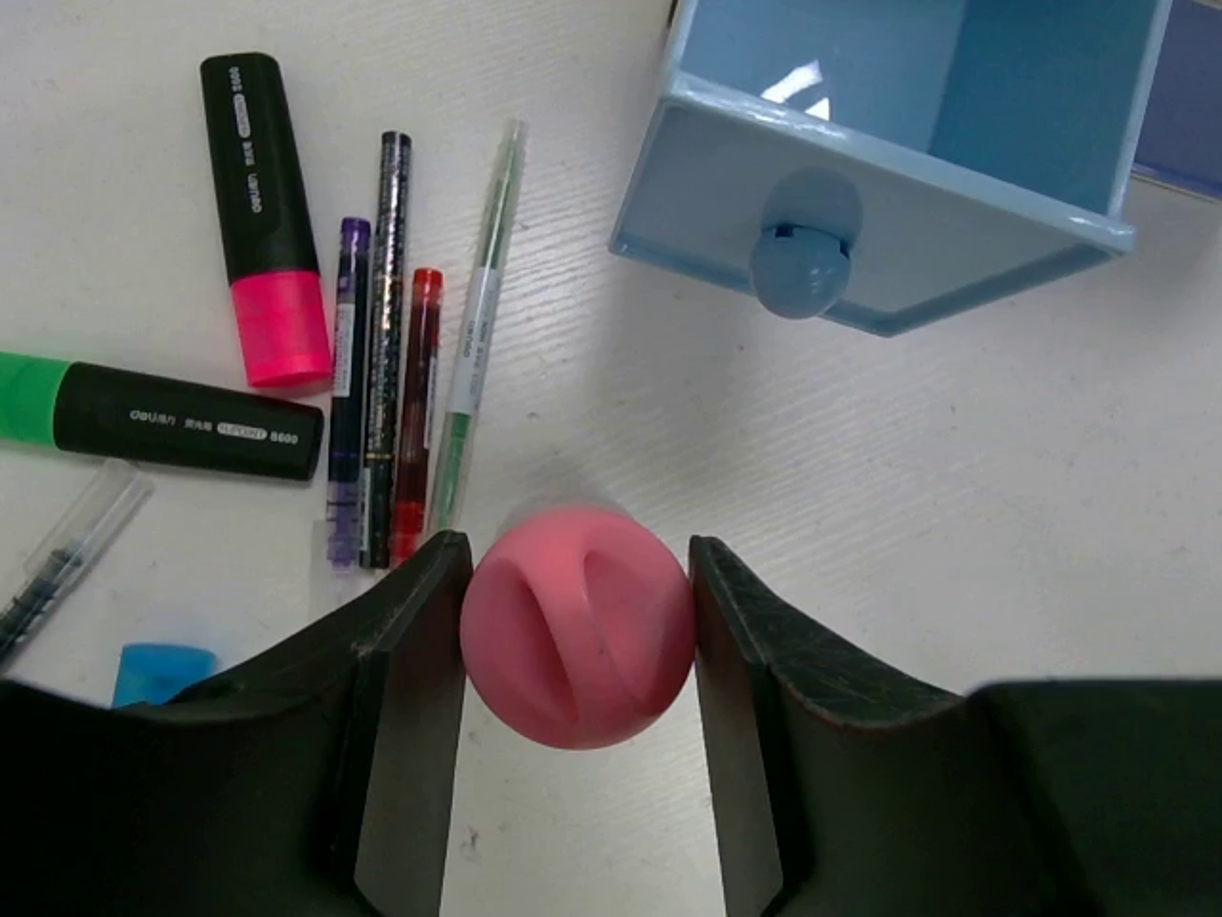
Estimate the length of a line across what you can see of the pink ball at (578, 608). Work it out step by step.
Actual span ≈ 4.0 cm
Edge pixels: (578, 505), (578, 749)
Apparent span = 749 − 505 = 244 px
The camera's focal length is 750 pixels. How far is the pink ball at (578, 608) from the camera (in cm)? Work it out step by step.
Depth = focal length × actual span / apparent span = 750 × 4.0 / 244 = 12.3 cm
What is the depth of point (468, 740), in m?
0.24
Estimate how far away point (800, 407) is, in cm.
26.2
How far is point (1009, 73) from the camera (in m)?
0.15
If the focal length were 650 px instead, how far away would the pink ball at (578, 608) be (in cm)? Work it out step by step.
Depth = focal length × actual span / apparent span = 650 × 4.0 / 244 = 10.7 cm
